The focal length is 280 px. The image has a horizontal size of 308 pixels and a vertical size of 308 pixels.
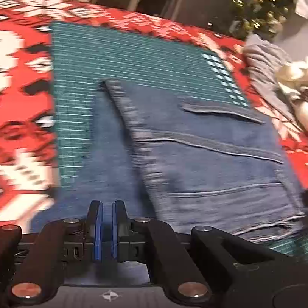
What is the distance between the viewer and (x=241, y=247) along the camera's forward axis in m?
0.087

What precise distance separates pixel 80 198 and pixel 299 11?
157.3 cm

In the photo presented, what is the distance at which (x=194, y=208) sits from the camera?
0.219 m

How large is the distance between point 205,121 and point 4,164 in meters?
0.197

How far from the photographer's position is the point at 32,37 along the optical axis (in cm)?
31.7

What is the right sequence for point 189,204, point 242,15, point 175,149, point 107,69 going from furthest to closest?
point 242,15
point 107,69
point 175,149
point 189,204

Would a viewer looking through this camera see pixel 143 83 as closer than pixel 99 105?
No

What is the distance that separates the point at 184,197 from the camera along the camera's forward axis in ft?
0.721

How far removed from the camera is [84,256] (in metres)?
0.099

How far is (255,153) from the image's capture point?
0.957ft

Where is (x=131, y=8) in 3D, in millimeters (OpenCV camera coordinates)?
(-70, -546, 959)

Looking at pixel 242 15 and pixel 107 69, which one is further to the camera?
pixel 242 15

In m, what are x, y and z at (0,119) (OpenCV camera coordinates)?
(-0.138, -0.031, 0.226)

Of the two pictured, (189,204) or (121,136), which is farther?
(121,136)

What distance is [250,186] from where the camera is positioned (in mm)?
254

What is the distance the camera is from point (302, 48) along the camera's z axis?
4.467 ft

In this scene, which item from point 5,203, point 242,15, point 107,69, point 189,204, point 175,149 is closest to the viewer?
point 5,203

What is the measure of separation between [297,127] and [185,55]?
0.237 m

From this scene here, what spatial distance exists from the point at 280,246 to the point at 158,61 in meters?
0.289

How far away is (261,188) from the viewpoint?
258 millimetres

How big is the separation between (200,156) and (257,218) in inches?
3.07

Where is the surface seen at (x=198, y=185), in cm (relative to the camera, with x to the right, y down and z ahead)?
(3.8, 2.6, 23.4)

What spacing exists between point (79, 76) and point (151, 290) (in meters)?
0.281
